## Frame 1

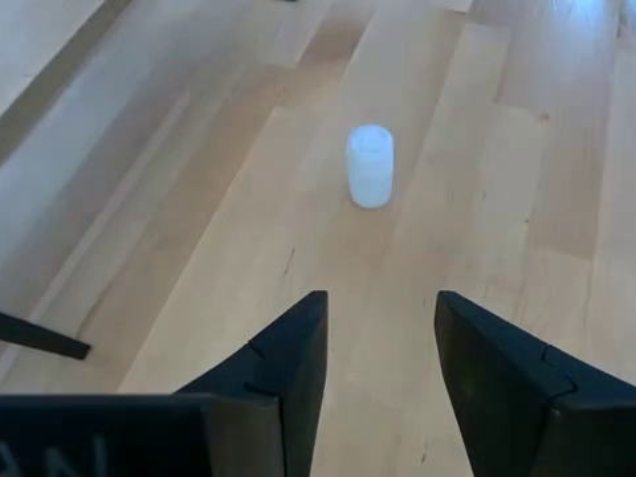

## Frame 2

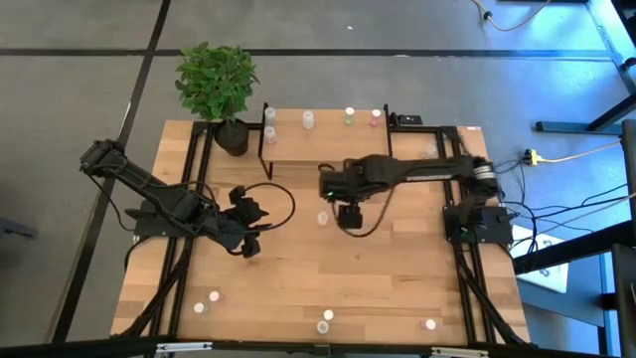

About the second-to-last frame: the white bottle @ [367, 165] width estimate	3.3 centimetres
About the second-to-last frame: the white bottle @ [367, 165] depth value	29.2 centimetres
